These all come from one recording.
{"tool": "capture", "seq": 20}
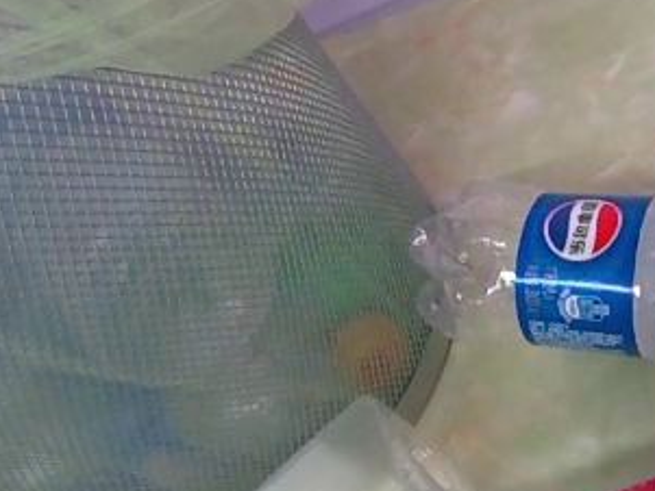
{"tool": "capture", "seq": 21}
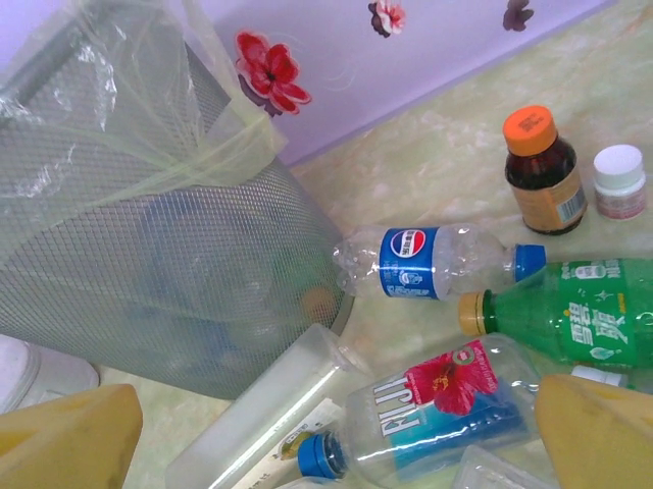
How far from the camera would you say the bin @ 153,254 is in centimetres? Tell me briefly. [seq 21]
Its depth is about 22.3 centimetres.
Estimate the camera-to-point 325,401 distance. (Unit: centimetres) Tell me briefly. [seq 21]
That's 28.0 centimetres.
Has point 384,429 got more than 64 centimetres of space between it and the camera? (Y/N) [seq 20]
N.
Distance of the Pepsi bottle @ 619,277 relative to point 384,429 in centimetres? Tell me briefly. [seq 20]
Just about 9.4 centimetres.
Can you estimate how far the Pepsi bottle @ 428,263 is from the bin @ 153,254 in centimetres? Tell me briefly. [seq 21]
Looks like 18.0 centimetres.
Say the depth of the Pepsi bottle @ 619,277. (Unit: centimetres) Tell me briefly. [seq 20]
The Pepsi bottle @ 619,277 sits about 26.3 centimetres away.
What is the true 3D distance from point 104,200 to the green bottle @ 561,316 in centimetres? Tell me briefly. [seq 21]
Approximately 24.3 centimetres.
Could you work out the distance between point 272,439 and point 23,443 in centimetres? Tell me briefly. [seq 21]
My estimate is 23.4 centimetres.
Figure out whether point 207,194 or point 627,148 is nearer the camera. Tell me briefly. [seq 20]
It's point 207,194.
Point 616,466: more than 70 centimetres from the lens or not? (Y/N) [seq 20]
N.
